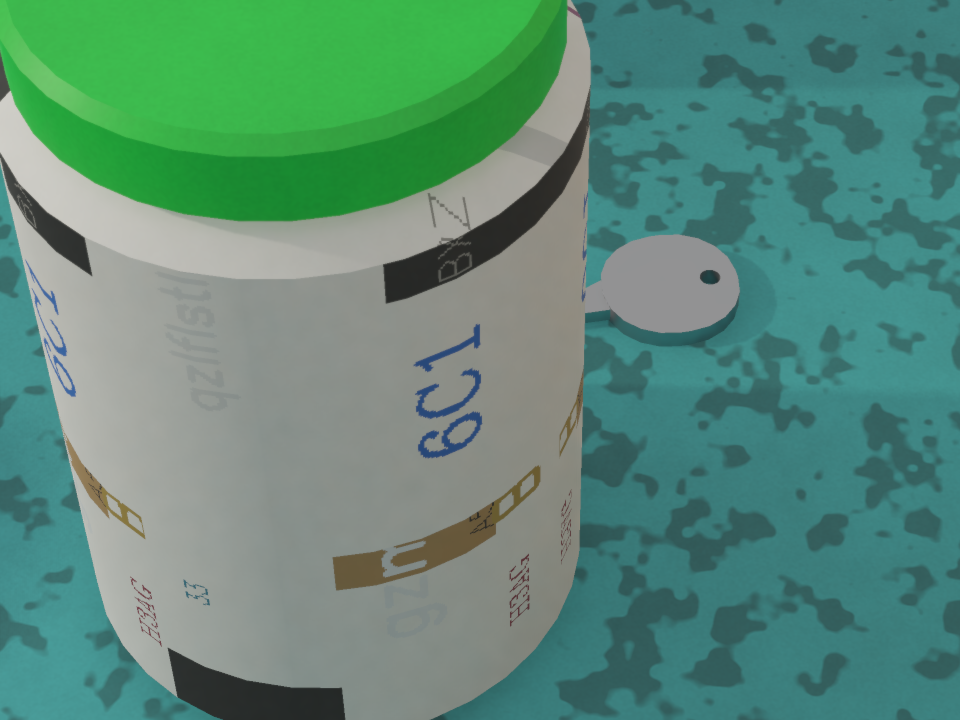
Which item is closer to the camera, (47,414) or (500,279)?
(500,279)

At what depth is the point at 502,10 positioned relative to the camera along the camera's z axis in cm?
29.6

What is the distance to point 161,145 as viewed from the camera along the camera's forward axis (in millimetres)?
282

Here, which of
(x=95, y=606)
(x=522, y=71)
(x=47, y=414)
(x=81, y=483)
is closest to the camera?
(x=522, y=71)

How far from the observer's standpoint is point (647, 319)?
1.423 feet

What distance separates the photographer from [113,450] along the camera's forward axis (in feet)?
1.090

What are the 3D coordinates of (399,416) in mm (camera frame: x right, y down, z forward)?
(-11, 8, 315)

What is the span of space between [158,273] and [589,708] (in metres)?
0.124

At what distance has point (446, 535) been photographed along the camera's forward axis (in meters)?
0.339

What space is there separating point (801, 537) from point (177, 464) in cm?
12.8

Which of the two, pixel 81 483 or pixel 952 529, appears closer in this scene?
pixel 81 483

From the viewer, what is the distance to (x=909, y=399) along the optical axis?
16.69 inches

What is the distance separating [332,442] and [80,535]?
0.105 meters

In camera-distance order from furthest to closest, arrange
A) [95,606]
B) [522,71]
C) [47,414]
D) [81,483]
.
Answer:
[47,414]
[95,606]
[81,483]
[522,71]

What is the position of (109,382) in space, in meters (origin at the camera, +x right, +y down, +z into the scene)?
(-0.052, 0.003, 0.319)

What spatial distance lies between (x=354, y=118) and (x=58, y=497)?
153mm

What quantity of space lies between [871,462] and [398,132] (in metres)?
0.161

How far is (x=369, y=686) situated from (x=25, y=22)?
122mm

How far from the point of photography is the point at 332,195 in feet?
0.939

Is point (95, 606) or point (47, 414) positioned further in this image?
point (47, 414)

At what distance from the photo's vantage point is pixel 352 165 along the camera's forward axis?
28.3 cm

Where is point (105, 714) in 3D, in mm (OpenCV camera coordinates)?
(-62, 59, 380)

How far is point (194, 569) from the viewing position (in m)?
0.342
